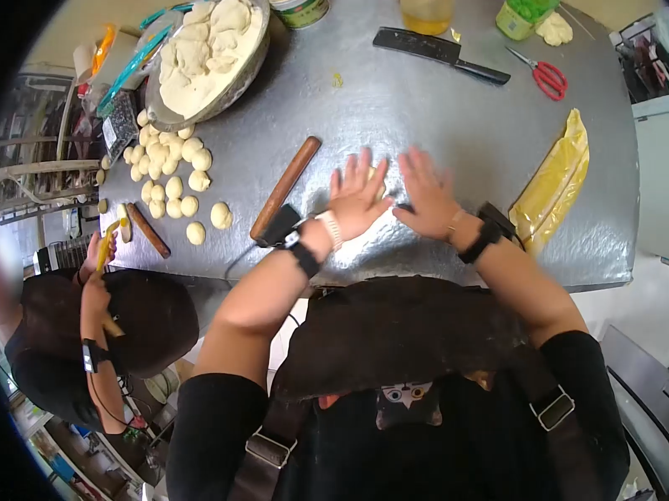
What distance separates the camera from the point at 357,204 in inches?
15.19

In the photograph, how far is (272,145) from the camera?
48.2cm

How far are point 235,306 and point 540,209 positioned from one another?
1.697 ft

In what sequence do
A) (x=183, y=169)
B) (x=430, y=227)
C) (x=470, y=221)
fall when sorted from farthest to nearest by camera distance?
1. (x=183, y=169)
2. (x=430, y=227)
3. (x=470, y=221)

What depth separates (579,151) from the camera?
1.000 ft

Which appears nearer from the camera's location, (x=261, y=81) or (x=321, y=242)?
(x=321, y=242)

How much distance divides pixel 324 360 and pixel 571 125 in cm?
62.1

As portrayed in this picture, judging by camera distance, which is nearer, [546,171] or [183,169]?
[546,171]

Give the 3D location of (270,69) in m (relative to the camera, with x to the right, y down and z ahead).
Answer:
(-0.151, -0.386, 0.444)

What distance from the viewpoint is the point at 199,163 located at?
508 mm

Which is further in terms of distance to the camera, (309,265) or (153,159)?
(153,159)

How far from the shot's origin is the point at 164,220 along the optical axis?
0.601 meters

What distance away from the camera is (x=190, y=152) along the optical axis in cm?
50.8

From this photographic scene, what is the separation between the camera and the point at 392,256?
0.480m

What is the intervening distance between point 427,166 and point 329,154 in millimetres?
179

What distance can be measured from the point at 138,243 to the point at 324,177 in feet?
2.166

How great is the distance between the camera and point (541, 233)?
36.3cm

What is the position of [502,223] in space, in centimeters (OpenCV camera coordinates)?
(25.5, -4.2, 33.3)

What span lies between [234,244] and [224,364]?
0.336 metres

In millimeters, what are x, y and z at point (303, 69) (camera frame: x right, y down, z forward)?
(-76, -367, 429)

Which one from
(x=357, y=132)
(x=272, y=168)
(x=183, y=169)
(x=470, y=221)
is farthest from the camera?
(x=183, y=169)

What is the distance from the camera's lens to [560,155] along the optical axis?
1.077ft

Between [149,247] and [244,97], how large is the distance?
52.0cm
